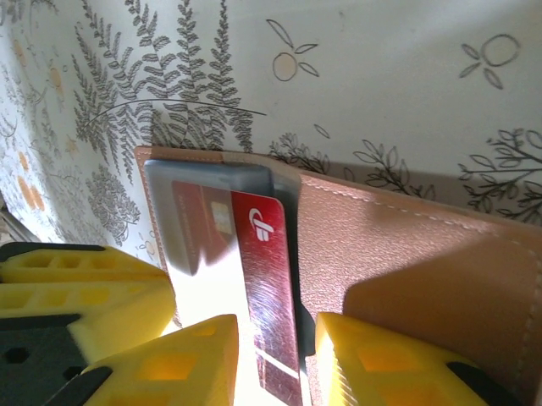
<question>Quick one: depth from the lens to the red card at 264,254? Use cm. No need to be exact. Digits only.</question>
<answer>10</answer>
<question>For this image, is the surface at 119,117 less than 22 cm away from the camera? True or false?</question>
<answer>true</answer>
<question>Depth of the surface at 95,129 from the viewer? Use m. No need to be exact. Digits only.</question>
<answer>0.19</answer>
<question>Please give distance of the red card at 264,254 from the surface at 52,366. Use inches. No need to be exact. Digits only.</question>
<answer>3</answer>
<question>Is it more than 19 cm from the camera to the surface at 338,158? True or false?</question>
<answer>false</answer>
